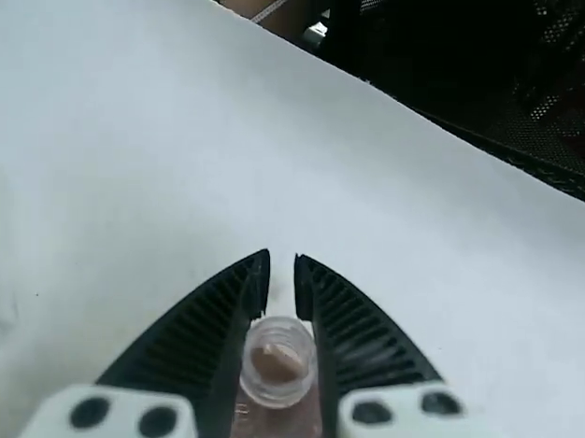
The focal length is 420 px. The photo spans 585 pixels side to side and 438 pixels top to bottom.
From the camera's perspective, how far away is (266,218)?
0.279m

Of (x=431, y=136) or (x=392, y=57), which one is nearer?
(x=431, y=136)

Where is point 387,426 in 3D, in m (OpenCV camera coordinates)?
(0.016, 0.035, 0.072)

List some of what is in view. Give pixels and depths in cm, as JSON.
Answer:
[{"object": "uncapped bottle", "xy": [277, 372], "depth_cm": 13.8}]

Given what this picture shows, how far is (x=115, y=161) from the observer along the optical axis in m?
0.285

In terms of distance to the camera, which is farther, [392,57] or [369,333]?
[392,57]

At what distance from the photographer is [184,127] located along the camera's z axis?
31.5 centimetres

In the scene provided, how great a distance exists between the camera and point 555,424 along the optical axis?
22.9cm

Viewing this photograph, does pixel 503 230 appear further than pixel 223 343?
Yes

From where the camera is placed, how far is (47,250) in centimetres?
23.8

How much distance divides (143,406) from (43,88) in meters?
0.315

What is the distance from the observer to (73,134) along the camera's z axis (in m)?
0.292

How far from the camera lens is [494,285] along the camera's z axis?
10.98 inches

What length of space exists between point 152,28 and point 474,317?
35.2cm

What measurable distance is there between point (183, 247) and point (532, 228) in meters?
0.254

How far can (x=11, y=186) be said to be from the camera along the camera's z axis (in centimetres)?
25.9

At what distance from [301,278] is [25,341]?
158 mm

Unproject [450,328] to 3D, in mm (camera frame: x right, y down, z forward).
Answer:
(96, 66, 254)
